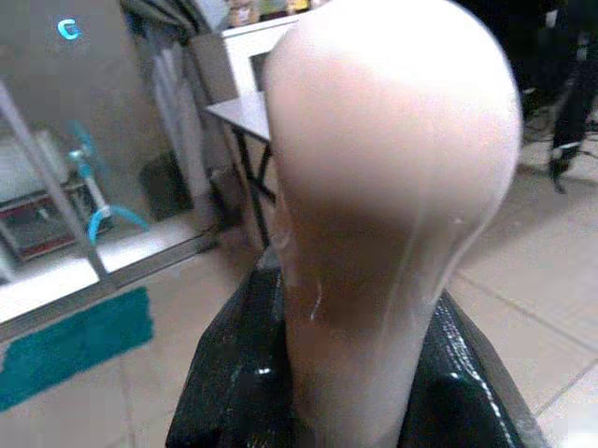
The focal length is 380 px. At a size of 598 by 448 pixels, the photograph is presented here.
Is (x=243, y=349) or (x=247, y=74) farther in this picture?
(x=247, y=74)

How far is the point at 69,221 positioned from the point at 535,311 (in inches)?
55.24

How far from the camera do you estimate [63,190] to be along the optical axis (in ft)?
3.911

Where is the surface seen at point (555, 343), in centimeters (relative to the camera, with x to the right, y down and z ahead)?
(62.6, 29.5, 91.8)

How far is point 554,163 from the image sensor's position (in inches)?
24.74

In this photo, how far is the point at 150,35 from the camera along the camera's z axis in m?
1.100

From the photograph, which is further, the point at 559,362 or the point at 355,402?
the point at 559,362

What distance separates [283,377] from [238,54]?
3.357 ft

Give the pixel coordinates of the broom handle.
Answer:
(392,187)

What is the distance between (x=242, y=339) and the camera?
5.9 cm

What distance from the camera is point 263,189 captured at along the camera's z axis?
99.2 centimetres

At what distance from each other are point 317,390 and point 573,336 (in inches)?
44.29

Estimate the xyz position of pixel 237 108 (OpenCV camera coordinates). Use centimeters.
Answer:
(-14.3, -26.5, 86.8)

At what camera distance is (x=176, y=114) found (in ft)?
3.956

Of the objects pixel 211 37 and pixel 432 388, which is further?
pixel 211 37

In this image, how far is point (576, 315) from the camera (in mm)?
969

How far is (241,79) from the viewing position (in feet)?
3.230

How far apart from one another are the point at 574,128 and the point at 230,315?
0.683 metres
